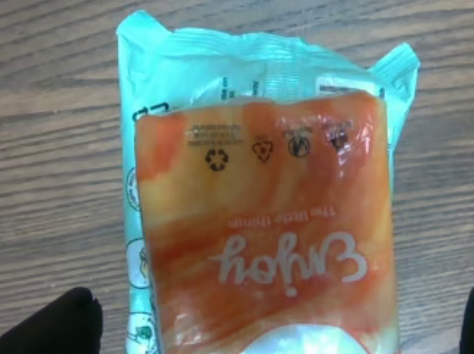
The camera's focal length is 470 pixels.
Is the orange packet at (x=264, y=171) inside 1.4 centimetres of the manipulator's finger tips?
No.
